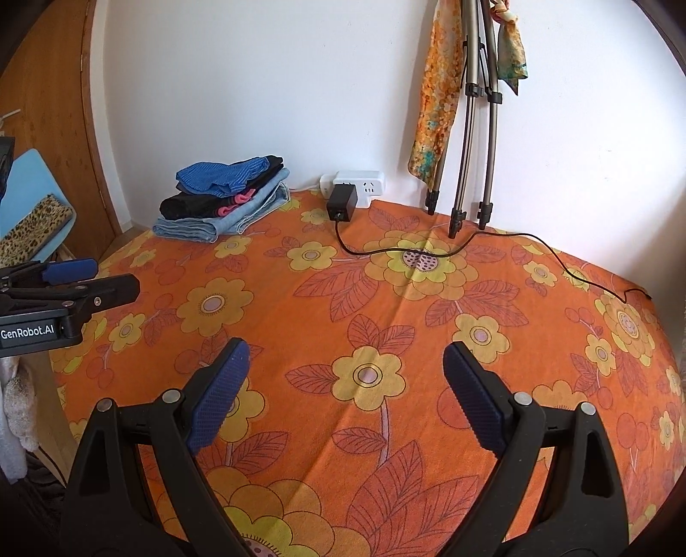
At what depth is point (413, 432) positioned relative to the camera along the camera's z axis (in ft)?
0.59

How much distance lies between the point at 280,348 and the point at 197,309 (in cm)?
13.1

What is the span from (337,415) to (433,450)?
8.5cm

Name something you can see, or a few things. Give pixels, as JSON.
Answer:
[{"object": "blue chair", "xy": [30, 205]}]

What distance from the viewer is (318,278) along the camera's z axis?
0.34 metres

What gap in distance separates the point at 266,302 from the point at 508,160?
458 mm

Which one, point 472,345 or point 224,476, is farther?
point 472,345

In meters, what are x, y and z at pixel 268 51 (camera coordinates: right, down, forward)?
(-0.172, -0.494, 0.426)

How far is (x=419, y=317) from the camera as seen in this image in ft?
0.92

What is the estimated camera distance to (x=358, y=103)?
43.9cm

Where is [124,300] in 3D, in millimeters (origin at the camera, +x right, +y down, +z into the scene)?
(-138, 19, 122)

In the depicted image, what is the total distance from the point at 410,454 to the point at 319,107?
1.907ft

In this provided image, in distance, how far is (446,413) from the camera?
0.19 metres

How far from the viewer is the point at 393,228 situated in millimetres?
444

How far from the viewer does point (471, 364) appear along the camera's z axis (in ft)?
0.28

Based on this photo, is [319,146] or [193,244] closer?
[193,244]

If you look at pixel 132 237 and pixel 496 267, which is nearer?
pixel 496 267

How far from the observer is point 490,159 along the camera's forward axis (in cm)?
37.1
